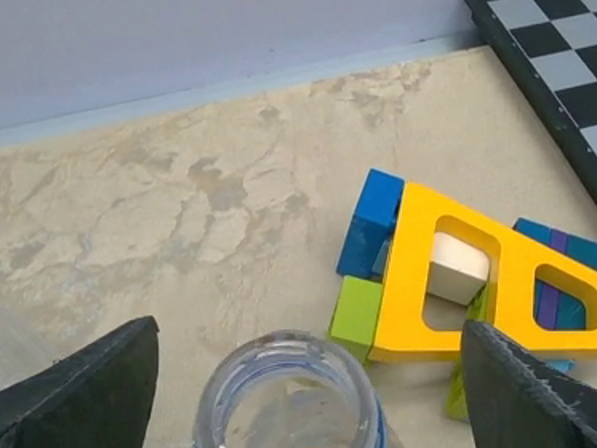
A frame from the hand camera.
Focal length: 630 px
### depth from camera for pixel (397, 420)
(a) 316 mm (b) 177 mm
a

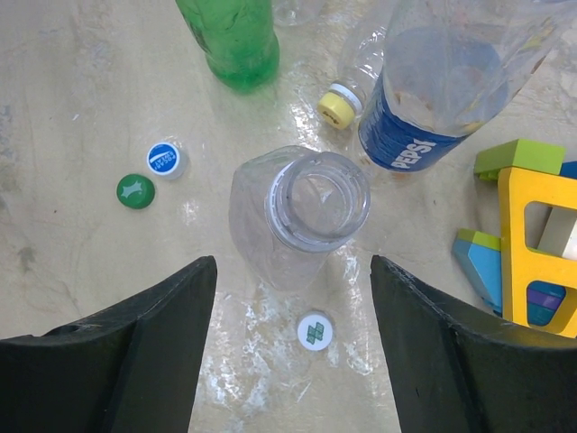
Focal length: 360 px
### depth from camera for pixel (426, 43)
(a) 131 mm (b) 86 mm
a

